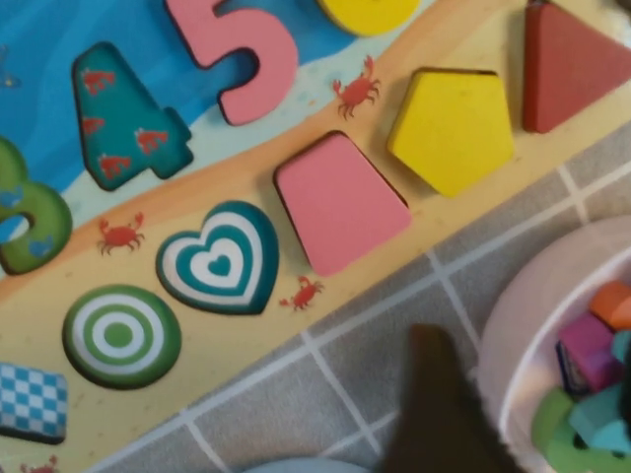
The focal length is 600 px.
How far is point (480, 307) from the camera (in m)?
0.194
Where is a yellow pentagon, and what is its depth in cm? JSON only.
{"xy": [452, 133], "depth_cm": 16.7}
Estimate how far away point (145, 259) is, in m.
0.176
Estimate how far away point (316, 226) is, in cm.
16.9
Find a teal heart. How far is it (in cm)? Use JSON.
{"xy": [220, 268], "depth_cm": 18.1}
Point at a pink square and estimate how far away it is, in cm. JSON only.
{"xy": [345, 209], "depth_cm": 16.8}
